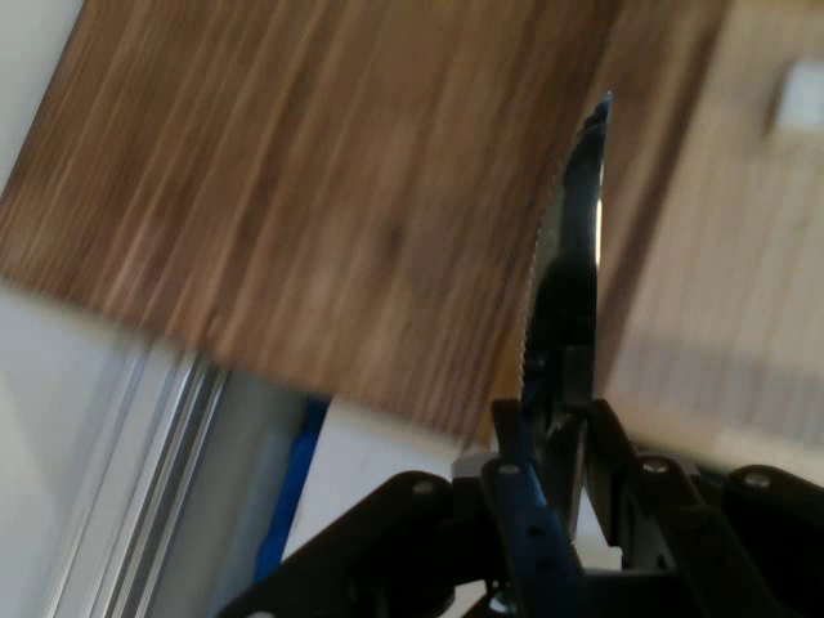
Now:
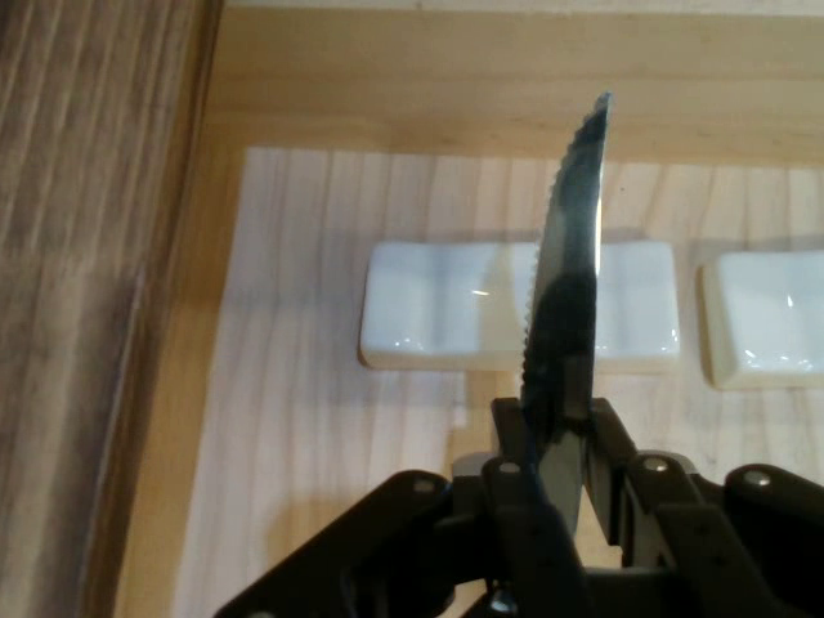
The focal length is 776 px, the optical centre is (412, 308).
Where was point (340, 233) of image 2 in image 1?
[757, 56]
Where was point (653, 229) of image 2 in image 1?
out of view
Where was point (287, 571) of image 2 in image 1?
on the gripper
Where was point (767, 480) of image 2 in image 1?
on the gripper
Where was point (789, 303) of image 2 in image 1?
out of view
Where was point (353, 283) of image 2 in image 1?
[761, 87]
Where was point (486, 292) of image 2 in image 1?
out of view
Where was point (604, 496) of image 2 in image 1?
on the gripper
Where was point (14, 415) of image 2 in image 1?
[645, 79]
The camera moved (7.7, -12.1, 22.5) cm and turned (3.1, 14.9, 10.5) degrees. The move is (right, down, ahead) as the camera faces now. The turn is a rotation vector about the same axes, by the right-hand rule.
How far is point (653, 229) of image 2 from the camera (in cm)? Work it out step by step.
Same point in image 1: out of view, so can't triangulate
Depth by eye ≈ 28.7 cm
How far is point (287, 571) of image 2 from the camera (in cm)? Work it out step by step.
Same point in image 1: it moves with the camera, so can't triangulate
Depth by eye ≈ 10.9 cm
